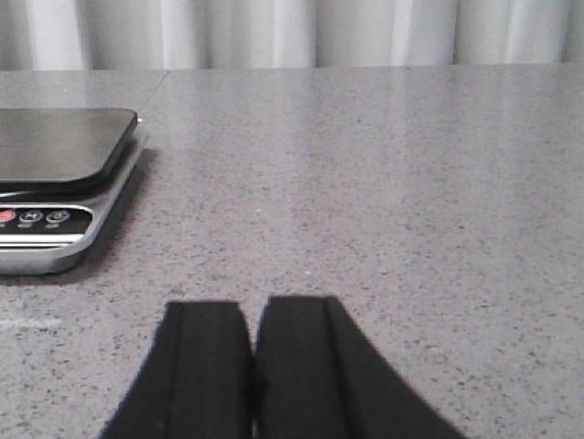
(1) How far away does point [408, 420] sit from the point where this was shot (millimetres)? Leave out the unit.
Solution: 82
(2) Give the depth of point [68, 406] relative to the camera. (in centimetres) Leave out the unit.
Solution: 26.0
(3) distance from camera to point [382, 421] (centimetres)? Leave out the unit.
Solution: 8.1
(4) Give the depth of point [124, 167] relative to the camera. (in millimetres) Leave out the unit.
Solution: 429
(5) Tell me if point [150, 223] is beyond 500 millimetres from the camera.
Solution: nope
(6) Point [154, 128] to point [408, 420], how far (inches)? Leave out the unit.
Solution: 20.3
